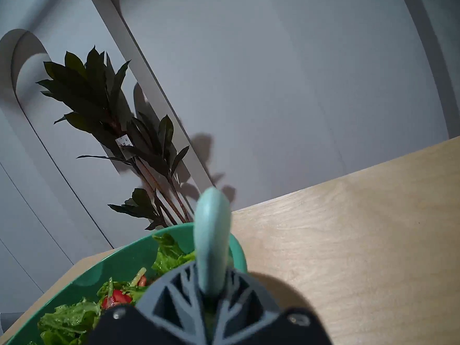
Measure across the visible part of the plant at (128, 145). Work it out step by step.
Actual size ≈ 107.3 cm
Endpoints: (66, 52), (176, 217)
Apparent size = √((176 - 66)² + (217 - 52)²) = 198 px
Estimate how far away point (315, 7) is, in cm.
95.5
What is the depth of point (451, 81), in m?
0.997
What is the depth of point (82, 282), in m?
0.284
